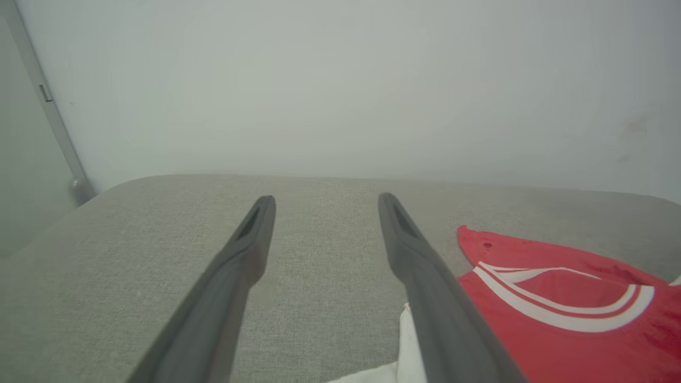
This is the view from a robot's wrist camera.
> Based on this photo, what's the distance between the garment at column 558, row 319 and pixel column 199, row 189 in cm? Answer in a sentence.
In the real scene, the garment at column 558, row 319 and pixel column 199, row 189 are separated by 46 centimeters, point to point.
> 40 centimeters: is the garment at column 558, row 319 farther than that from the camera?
No
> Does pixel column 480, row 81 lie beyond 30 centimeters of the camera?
Yes
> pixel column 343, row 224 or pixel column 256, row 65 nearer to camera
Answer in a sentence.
Of pixel column 343, row 224 and pixel column 256, row 65, nearest the camera position is pixel column 343, row 224.
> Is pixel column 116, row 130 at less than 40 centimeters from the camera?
No
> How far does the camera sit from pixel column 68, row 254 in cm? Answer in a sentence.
As far as I can tell, pixel column 68, row 254 is 27 centimeters from the camera.
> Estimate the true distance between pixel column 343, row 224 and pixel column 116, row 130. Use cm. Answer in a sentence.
The direct distance between pixel column 343, row 224 and pixel column 116, row 130 works out to 61 centimeters.
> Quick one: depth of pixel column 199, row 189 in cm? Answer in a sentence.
In camera coordinates, pixel column 199, row 189 has a depth of 41 centimeters.
